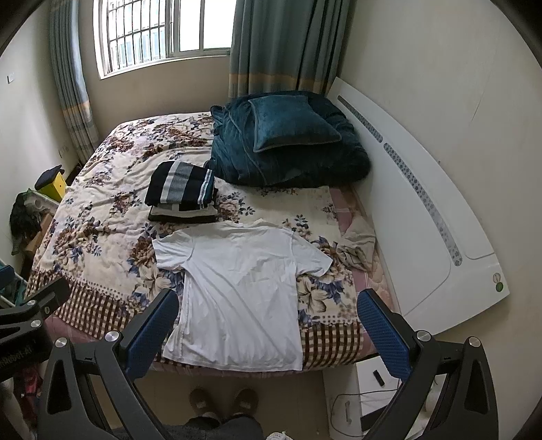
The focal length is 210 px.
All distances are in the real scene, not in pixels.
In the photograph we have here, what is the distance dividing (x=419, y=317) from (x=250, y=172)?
0.97 meters

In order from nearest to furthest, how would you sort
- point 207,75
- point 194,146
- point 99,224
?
point 99,224 → point 194,146 → point 207,75

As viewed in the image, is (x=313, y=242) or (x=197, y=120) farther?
(x=197, y=120)

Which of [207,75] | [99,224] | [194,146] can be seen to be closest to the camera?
[99,224]

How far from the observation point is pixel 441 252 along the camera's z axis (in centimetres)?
58.4

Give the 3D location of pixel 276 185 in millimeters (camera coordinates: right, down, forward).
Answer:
(27, -175, 1057)

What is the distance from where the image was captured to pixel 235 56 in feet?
4.30

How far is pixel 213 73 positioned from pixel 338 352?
2.13m

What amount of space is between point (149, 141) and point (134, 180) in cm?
43.8

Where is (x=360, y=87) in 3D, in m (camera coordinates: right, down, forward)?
(0.619, -0.928, 1.158)

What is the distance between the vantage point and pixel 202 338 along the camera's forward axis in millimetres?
572

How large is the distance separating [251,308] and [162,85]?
6.648ft

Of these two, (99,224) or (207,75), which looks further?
(207,75)

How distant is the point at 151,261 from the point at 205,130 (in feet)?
3.32

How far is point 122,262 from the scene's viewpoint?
27.52 inches

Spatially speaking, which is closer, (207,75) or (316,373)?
(316,373)

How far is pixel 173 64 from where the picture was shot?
4.486 ft

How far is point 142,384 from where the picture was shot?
709 mm

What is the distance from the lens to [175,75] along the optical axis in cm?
145.0

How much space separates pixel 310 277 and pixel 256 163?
554mm

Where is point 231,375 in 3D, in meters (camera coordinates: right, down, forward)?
(-0.135, 0.538, 0.578)

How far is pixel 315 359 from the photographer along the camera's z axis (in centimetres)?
60.5

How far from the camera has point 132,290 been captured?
634 millimetres
